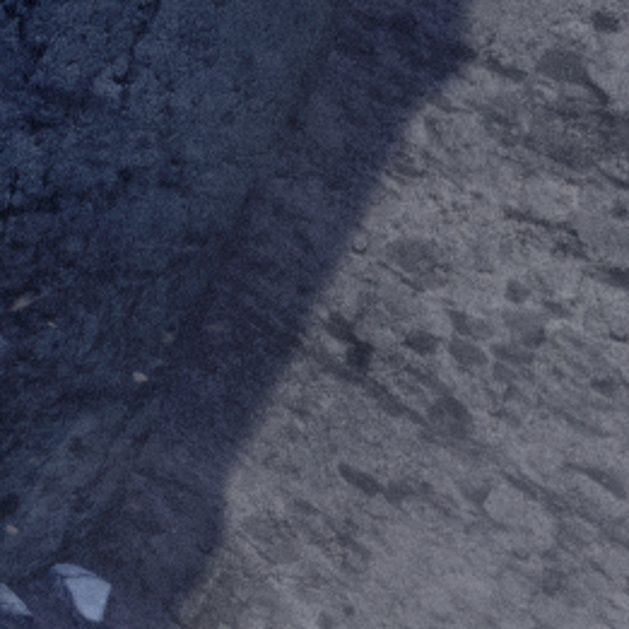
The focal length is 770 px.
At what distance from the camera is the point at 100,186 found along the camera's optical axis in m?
2.79

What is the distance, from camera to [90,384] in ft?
11.0

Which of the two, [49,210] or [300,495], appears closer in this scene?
[49,210]

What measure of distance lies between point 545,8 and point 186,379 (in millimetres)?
2479

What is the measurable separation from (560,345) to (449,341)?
1.59 ft

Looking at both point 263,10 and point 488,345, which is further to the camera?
point 488,345

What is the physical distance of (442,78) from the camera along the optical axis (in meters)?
3.83

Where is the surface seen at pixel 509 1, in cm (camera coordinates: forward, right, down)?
(376, 86, -142)

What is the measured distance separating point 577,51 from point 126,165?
211 cm

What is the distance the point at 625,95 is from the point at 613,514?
72.3 inches

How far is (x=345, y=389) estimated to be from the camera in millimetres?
3887

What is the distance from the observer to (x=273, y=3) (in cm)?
329

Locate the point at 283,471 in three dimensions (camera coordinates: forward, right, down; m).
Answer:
(3.96, -0.18, 0.82)

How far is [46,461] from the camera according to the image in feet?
10.9

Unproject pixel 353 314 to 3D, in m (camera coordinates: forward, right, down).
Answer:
(3.90, 0.17, 0.01)

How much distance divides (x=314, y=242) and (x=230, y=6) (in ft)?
4.25

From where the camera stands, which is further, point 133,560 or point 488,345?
point 133,560

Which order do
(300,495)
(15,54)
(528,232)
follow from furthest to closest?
(300,495) > (528,232) > (15,54)

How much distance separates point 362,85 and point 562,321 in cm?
149

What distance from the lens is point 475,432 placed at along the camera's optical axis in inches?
146

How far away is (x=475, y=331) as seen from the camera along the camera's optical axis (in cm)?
373

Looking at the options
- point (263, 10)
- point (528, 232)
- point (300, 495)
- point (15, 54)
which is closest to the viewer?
point (15, 54)

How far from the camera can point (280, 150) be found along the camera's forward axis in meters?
3.99
